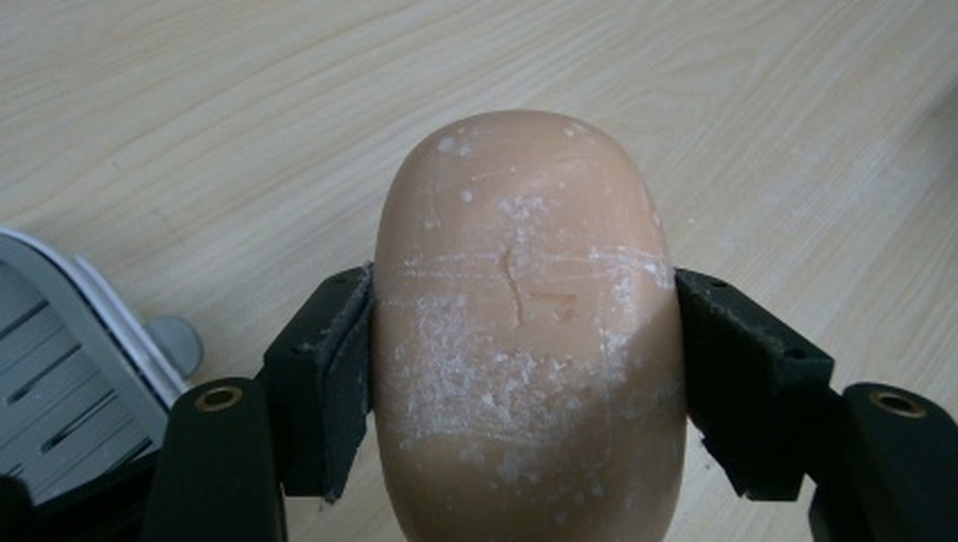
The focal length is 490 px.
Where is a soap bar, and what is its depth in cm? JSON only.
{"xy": [529, 389], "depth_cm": 7.3}
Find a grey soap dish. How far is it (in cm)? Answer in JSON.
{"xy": [98, 369], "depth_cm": 16.4}
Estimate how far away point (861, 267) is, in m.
0.260
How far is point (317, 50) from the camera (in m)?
0.226
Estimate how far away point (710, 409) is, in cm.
8.0
